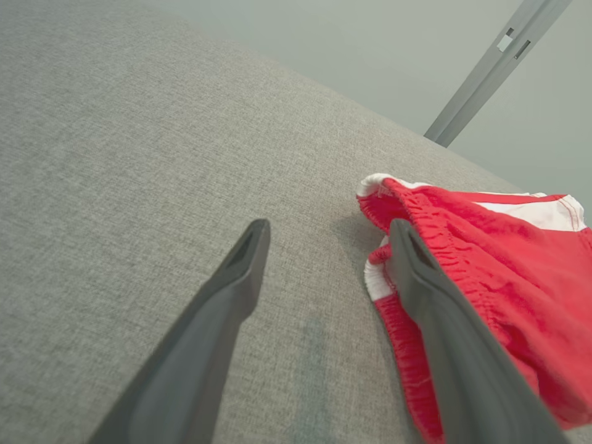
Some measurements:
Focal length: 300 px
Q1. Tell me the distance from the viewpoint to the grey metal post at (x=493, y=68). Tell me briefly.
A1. From the viewpoint of this photo, the grey metal post at (x=493, y=68) is 21.0 inches away.

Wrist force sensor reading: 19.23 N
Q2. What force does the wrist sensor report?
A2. 19.23 N

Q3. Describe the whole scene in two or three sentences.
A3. A red piece of fabric with white trim lies crumpled on a grey, textured cloth-like surface. Two dark grey gripper fingers reach in from the bottom of the view, with the right one over the fabric. Behind the surface is a plain pale grey background with a grey metal strip or post at the upper right.

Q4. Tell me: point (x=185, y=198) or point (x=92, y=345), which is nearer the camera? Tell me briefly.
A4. Checking point (x=185, y=198) against point (x=92, y=345), the one with less depth is point (x=92, y=345).

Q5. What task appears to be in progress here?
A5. The gripper seems to be handling a piece of cloth, perhaps to pick it up or fold it.

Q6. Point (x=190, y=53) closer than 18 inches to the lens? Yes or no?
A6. yes

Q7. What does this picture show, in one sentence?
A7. It shows a gripper's two grey fingers close to a red and white piece of cloth on a grey fabric surface.

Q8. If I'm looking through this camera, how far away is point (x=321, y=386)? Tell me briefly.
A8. The distance from the camera to point (x=321, y=386) is 4.9 inches.

